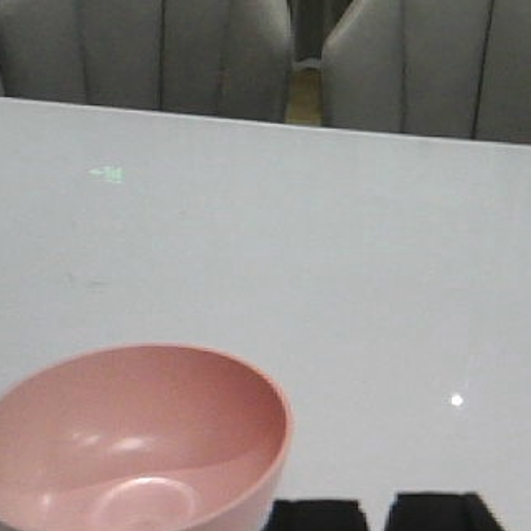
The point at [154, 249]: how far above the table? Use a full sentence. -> The point at [154, 249] is 0 millimeters above the table.
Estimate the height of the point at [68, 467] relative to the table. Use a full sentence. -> The point at [68, 467] is 21 millimeters above the table.
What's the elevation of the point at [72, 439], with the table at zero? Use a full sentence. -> Measured up from the table, the point at [72, 439] is at 28 millimeters.
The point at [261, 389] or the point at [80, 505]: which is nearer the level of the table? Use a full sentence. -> The one that's lower is the point at [80, 505].
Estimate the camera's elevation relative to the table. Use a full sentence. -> The lens's height over the table is 279 millimeters.
